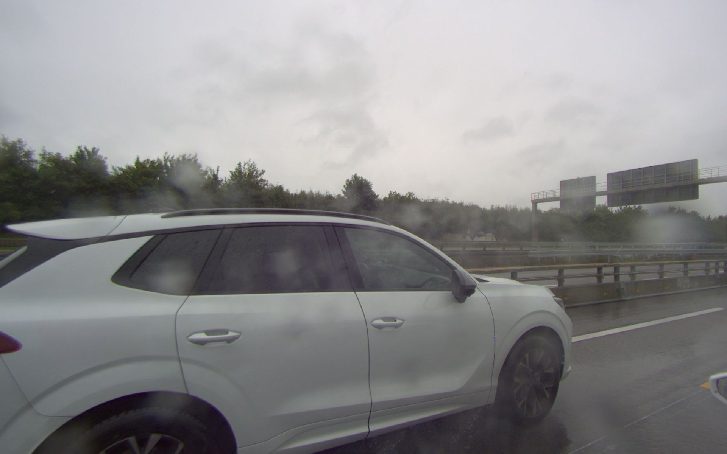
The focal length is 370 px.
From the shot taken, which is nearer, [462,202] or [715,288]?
[715,288]

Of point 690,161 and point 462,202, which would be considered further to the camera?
point 462,202

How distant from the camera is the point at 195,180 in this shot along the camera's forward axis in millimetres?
34893

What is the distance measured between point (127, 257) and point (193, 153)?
118 ft

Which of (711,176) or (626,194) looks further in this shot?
(626,194)

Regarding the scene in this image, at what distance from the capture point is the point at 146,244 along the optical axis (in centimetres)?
182

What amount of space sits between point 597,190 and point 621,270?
4569cm

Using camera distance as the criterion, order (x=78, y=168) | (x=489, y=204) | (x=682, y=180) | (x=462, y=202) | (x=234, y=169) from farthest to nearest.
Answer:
(x=462, y=202) > (x=489, y=204) > (x=682, y=180) > (x=234, y=169) > (x=78, y=168)

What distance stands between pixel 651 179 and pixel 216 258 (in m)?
54.6

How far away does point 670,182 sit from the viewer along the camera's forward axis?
136ft

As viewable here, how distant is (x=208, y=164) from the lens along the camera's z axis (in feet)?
120

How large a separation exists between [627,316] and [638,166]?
4567 cm

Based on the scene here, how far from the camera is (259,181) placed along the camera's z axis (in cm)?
3900

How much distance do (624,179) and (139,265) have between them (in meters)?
56.2

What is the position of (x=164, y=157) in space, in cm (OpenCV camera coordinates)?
(-1840, -633, 3407)

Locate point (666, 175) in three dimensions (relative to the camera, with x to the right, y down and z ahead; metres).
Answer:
(34.44, -5.98, 42.69)

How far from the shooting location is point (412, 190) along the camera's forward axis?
49020 mm

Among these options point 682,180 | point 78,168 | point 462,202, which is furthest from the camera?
point 462,202

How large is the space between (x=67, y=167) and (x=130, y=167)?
4351 mm

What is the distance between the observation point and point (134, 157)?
34.0 metres

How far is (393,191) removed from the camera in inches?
1895

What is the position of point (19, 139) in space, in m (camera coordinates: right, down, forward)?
(-26.99, -6.74, 29.02)

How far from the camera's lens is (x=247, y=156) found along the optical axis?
39.0 metres
